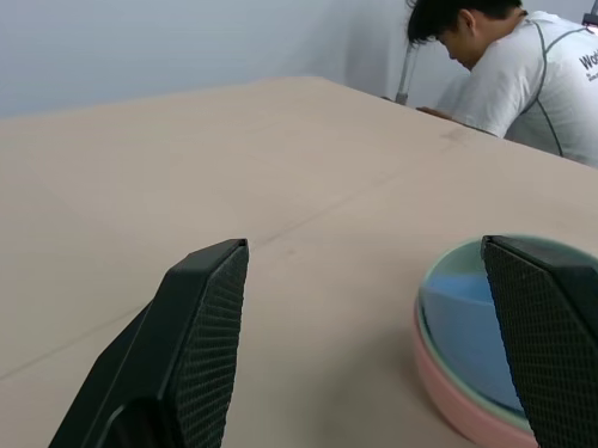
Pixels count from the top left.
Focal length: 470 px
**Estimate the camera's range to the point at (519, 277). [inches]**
3.3 inches.

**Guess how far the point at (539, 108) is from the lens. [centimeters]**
95.6 centimeters.

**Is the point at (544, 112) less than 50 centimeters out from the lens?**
No.

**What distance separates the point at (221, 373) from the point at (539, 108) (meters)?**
1.055 meters.

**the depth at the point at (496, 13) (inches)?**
38.8 inches.

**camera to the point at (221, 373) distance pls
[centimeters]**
7.8 centimeters.

